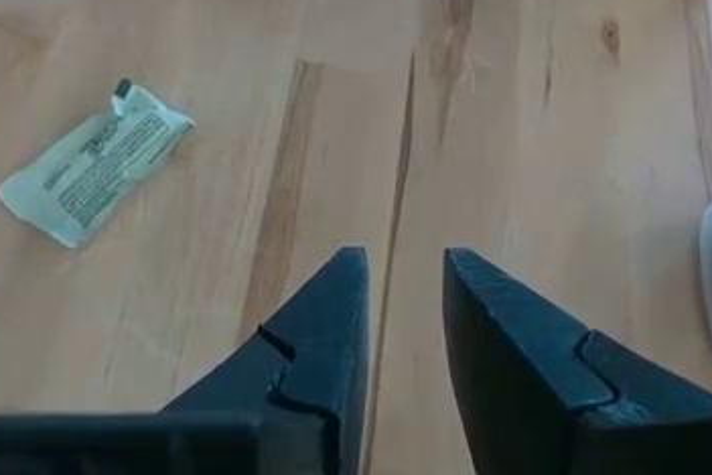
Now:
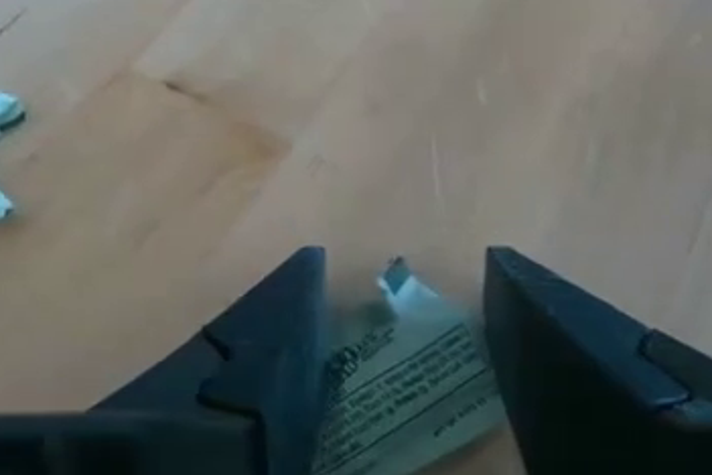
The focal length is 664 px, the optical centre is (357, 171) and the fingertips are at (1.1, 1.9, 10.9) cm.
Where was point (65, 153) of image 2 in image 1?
out of view
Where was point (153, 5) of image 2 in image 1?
out of view
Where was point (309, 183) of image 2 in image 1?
[67, 59]
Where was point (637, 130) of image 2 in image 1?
[230, 4]
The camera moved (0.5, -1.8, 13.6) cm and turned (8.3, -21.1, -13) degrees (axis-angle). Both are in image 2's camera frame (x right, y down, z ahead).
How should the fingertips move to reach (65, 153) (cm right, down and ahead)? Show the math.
Same point in image 1: out of view, so can't triangulate
Depth ≈ 13.0 cm
Right of the camera = (x - centre x) × depth / focal length = (65 - 357) × 13.0 / 664 = -5.7 cm
Down from the camera = (y - centre y) × depth / focal length = (153 - 171) × 13.0 / 664 = -0.4 cm
Offset = (right, down, depth) - fingertips = (-5.7, -0.4, 13.0) - (1.1, 1.9, 10.9) = (-6.8, -2.3, 2.1) cm
Between the fingers? no
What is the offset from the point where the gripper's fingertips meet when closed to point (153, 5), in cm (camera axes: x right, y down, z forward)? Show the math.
Same point in image 1: out of view, so can't triangulate
Depth ≈ 15.2 cm
Right of the camera = (x - centre x) × depth / focal length = (153 - 357) × 15.2 / 664 = -4.7 cm
Down from the camera = (y - centre y) × depth / focal length = (5 - 171) × 15.2 / 664 = -3.8 cm
Offset = (right, down, depth) - fingertips = (-4.7, -3.8, 15.2) - (1.1, 1.9, 10.9) = (-5.8, -5.7, 4.3) cm
Between the fingers? no
